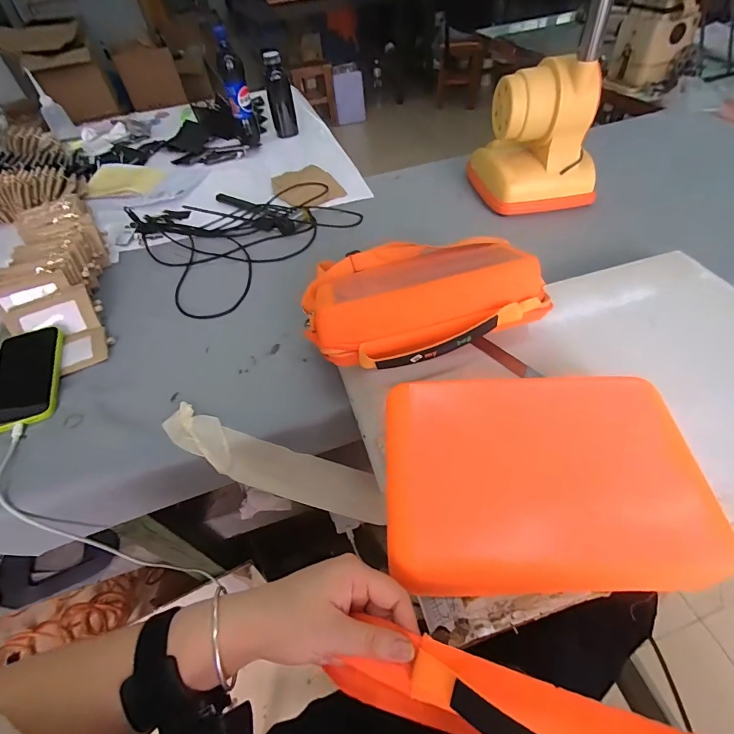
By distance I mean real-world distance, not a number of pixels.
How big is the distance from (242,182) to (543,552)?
3.150 feet

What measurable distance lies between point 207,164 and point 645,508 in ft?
3.730

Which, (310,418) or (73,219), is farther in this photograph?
(73,219)

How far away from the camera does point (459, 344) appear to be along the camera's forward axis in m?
0.413

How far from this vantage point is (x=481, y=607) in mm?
309

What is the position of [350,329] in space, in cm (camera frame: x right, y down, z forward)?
(-1.9, -4.1, 43.8)

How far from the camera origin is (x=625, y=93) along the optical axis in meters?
1.250

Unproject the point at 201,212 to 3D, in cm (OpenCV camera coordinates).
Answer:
(-35.6, -33.3, 85.6)

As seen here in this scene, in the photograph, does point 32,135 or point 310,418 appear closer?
point 310,418

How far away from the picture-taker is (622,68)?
4.039ft

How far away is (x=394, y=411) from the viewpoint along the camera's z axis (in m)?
0.376

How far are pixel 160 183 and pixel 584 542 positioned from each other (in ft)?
3.527

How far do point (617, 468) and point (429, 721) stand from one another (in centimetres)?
27.6

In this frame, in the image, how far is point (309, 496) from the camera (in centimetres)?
50.4

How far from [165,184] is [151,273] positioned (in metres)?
0.342

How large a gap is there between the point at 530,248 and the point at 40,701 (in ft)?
2.946

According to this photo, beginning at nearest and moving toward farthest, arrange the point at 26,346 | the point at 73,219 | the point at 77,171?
the point at 26,346, the point at 73,219, the point at 77,171

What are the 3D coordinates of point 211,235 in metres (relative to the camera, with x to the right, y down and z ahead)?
(-0.308, -0.262, 0.788)

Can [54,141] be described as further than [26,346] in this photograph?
Yes

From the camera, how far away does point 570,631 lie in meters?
0.435

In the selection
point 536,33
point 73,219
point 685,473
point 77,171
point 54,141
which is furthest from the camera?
point 536,33

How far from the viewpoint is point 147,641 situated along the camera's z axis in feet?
0.864

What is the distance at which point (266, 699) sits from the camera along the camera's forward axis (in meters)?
0.868
